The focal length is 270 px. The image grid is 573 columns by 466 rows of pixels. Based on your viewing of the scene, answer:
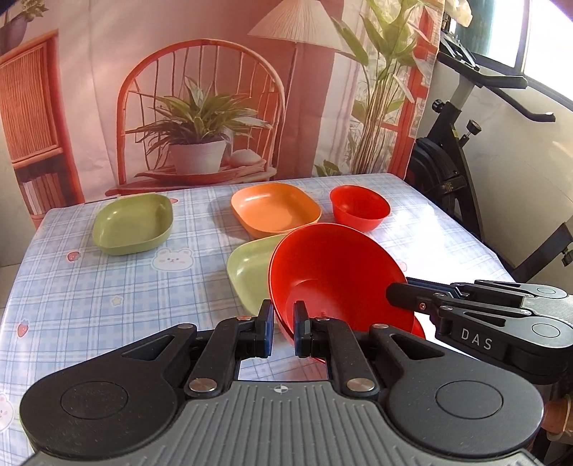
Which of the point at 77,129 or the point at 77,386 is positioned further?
the point at 77,129

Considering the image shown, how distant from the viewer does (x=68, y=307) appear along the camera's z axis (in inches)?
11.46

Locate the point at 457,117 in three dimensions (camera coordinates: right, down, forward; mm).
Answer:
(647, -460, 746)

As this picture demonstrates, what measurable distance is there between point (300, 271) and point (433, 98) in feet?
3.862

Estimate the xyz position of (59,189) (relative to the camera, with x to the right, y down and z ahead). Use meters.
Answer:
(-0.570, -0.137, 0.503)

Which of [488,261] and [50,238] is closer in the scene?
[50,238]

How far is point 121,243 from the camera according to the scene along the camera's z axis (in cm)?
40.1

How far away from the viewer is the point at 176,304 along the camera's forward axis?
33.4 cm

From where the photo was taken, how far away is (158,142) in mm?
561

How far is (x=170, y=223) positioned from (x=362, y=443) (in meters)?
0.440

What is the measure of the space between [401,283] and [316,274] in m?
0.070

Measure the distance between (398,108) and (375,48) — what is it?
22.0 centimetres

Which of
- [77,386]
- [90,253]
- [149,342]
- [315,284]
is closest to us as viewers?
[77,386]

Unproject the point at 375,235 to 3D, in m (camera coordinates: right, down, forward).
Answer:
(0.182, -0.014, 0.494)

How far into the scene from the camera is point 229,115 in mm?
587

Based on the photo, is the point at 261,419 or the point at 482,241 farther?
the point at 482,241

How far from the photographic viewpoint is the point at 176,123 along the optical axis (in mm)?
549

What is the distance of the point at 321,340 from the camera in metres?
0.099

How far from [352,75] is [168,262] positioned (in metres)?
0.647

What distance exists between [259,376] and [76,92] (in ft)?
2.151

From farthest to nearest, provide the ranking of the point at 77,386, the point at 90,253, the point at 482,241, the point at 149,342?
the point at 482,241, the point at 90,253, the point at 149,342, the point at 77,386

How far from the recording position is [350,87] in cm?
63.5

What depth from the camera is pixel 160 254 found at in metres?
0.400
